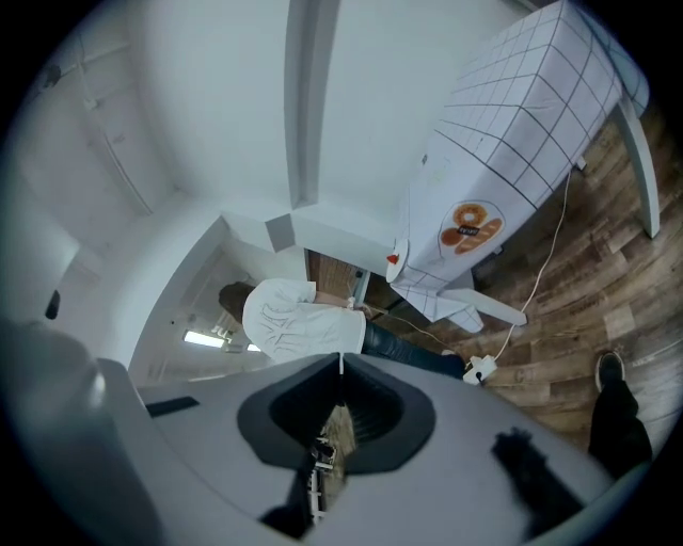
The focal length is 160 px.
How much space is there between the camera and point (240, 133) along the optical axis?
0.665 meters

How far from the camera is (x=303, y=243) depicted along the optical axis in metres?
1.371

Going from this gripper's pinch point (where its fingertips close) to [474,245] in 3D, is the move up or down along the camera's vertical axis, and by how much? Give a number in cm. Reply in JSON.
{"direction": "up", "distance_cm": 10.4}

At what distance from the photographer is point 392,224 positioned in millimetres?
1119

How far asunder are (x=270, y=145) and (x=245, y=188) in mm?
464

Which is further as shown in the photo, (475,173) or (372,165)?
(372,165)

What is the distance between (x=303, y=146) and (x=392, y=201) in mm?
641

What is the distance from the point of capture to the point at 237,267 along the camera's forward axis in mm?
2785

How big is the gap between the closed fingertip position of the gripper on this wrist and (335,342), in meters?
0.667

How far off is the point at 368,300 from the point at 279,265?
1360 mm

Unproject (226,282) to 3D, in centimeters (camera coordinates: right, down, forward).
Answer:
(-216.2, 21.9, 263.2)

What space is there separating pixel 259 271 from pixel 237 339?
1788 millimetres

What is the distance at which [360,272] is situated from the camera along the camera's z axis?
153.4 cm

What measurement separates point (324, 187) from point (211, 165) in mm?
915

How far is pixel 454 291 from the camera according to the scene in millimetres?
471

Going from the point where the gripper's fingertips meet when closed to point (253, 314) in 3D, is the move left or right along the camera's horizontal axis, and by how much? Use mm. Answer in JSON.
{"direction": "left", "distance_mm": 425}

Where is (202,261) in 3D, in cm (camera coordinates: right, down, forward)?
(-116.1, -7.1, 108.6)

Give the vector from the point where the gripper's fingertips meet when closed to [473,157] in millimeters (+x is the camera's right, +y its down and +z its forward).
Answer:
(236, -252, 95)

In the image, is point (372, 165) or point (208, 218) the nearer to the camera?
point (372, 165)

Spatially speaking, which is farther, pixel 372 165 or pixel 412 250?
pixel 372 165

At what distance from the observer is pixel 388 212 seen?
104.5cm

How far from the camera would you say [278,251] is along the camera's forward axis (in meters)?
1.338

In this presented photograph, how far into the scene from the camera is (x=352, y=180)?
929mm

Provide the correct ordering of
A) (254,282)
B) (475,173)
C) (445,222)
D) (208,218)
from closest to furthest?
(475,173)
(445,222)
(208,218)
(254,282)

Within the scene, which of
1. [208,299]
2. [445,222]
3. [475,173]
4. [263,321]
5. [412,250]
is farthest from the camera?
[208,299]

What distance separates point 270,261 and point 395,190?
5.866 ft

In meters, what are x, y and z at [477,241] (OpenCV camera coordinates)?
(0.270, -0.058, 0.267)
